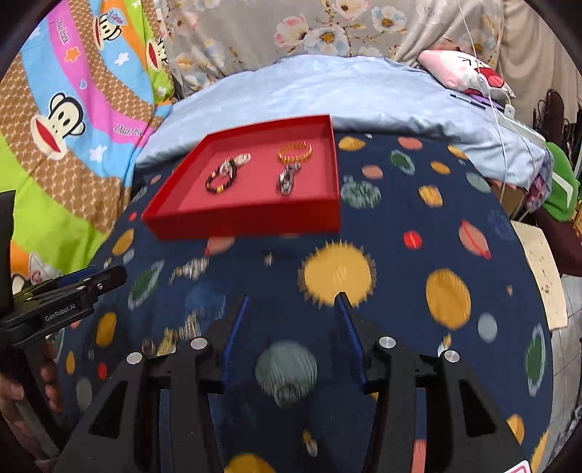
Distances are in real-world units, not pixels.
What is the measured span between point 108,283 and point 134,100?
2.553ft

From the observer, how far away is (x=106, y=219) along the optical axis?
0.383 metres

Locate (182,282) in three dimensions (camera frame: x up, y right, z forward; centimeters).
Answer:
(-4.1, -12.2, 22.7)

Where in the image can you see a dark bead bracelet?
(220, 180)

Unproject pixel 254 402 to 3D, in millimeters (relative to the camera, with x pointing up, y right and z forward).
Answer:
(-122, -29, 142)

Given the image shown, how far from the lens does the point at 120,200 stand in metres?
0.409

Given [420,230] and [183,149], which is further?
[183,149]

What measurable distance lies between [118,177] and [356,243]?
1.785ft

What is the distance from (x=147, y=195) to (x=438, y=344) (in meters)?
0.520

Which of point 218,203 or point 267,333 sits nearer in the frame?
point 267,333

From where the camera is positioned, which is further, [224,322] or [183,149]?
[183,149]

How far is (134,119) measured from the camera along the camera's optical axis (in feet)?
1.689

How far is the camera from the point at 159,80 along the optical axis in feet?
2.245

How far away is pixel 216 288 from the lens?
8.48 inches

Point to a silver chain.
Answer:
(285,181)

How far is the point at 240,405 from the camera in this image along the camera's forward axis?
0.141 metres

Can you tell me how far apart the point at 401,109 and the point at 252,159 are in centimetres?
33.4

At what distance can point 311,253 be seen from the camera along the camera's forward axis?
22.1 cm

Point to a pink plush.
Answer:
(462,69)

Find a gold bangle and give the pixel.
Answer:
[295, 152]

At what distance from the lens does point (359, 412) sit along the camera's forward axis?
12.5 centimetres

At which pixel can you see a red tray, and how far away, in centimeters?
(247, 220), 22.8 centimeters
